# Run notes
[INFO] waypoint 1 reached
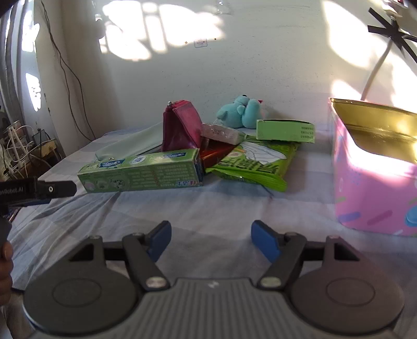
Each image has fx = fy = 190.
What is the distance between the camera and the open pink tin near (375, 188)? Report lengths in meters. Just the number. 0.110
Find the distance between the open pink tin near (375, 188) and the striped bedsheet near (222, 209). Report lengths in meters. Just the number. 0.146
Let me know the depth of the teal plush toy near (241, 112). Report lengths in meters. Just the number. 0.381
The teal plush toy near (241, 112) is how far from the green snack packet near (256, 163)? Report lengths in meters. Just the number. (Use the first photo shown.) 0.206
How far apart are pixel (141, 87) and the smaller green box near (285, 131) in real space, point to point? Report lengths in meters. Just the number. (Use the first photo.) 0.474
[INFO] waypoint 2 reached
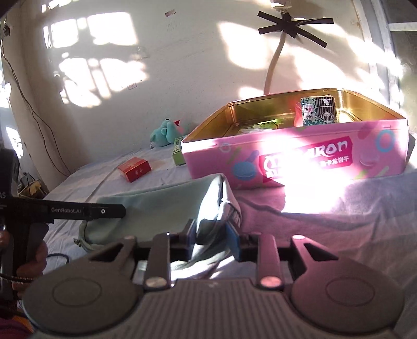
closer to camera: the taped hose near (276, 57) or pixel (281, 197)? pixel (281, 197)
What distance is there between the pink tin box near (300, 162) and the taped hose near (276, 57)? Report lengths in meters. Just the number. 0.404
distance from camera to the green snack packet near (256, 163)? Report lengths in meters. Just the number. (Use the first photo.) 0.214
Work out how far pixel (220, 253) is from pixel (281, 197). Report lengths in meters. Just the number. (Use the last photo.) 0.108
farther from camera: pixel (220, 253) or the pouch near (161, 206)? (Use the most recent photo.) pouch near (161, 206)
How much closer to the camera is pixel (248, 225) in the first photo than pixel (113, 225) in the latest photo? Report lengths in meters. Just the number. 0.034
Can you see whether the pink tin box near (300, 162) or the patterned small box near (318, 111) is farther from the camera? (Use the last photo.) patterned small box
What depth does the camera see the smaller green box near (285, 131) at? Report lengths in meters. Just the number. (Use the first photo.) 0.235
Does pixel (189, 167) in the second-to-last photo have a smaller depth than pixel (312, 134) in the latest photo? No.
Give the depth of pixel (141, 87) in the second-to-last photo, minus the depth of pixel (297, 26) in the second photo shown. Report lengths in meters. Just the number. 0.143
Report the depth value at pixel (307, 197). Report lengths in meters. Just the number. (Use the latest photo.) 0.197
